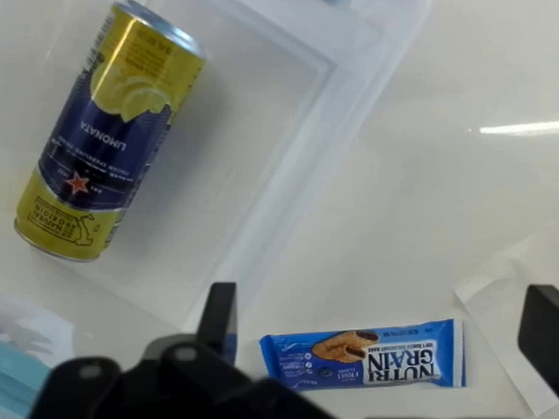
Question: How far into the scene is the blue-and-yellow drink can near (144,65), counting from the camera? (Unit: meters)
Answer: 0.281 meters.

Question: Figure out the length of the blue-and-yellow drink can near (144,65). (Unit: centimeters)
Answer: 14.5 centimeters.

